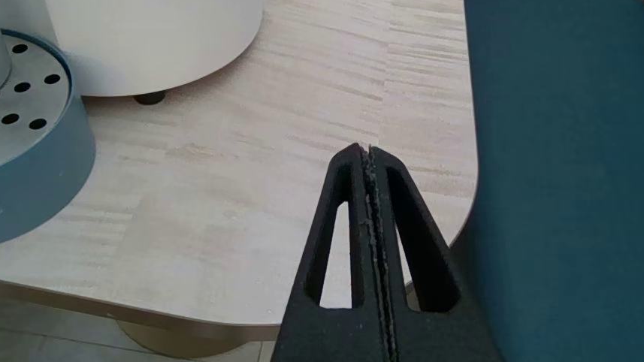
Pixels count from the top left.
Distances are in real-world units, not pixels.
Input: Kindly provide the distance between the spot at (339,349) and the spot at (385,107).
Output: 29.2 centimetres
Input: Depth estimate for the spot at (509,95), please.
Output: I'd say 85.8 centimetres.
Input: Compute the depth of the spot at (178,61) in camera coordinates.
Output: Maybe 30.5 centimetres.
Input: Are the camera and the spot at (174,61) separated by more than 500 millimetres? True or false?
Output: false
